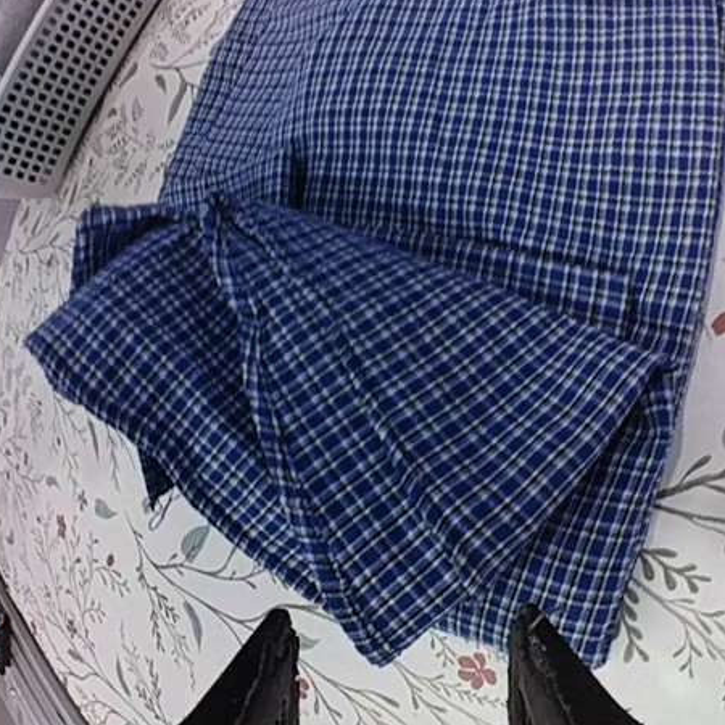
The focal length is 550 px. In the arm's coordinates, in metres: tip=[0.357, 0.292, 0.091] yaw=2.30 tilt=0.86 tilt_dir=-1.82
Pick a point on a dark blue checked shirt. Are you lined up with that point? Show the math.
Dark blue checked shirt: at (393, 324)
Going straight down, the gripper lands at: (478, 597)
Error right in the image ≈ -0.021 m
Error up in the image ≈ 0.071 m
Image right, in the arm's axes = (cos(yaw), sin(yaw)) = (cos(2.30), sin(2.30)) = (-0.666, 0.746)
Image up, in the arm's axes = (-sin(yaw), cos(yaw)) = (-0.746, -0.666)
Move = error right · image right + error up · image up = -0.021 · (-0.666, 0.746) + 0.071 · (-0.746, -0.666) = (-0.039, -0.063) m
New position = tip + move = (0.357, 0.292) + (-0.039, -0.063) = (0.318, 0.229) m
Distance to move = √((-0.039)² + (-0.063)²) = 0.074 m
Lined up (within 0.02 m)? 0.074 ≥ 0.02, so no
